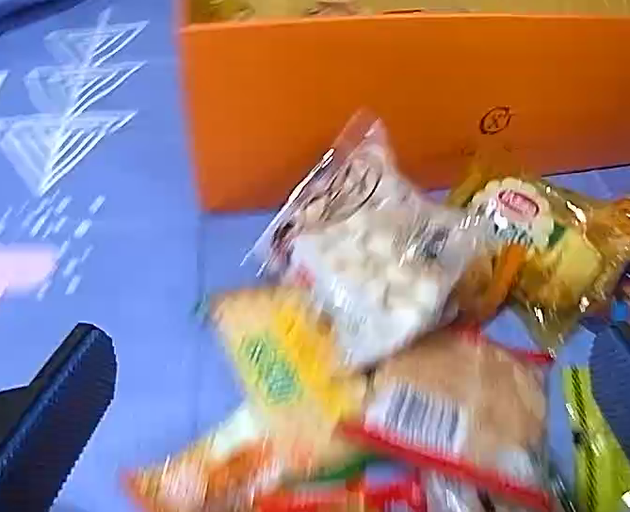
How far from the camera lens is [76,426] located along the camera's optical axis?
9.4cm

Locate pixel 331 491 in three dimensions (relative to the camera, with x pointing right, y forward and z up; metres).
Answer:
(0.005, 0.208, -0.090)

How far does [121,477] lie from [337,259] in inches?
5.12

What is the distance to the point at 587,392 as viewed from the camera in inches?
9.79

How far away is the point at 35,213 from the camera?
312mm

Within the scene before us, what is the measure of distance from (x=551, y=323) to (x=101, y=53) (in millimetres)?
377

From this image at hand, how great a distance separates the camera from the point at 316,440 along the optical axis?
0.212 metres

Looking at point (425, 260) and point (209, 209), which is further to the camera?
point (209, 209)

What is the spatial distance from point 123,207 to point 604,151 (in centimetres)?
29.7

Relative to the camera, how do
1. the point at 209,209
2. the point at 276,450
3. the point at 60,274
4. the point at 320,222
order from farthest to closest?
the point at 209,209 → the point at 60,274 → the point at 320,222 → the point at 276,450

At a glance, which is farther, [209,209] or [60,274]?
[209,209]

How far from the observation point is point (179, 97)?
1.258 ft

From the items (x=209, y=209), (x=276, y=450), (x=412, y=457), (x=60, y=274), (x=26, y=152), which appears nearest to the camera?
(x=412, y=457)

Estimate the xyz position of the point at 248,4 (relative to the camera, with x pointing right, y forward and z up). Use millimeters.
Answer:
(-56, 435, 201)

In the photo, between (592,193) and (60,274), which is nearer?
(60,274)

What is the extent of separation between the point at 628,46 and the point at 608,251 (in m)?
0.119

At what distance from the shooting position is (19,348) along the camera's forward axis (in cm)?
25.7

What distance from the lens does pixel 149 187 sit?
0.328 metres

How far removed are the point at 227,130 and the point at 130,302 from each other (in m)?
0.098

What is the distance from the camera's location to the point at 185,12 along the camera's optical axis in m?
0.235

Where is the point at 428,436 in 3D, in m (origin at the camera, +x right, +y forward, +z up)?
(0.038, 0.191, -0.063)

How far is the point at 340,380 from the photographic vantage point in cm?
23.1

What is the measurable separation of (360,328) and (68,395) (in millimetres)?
143
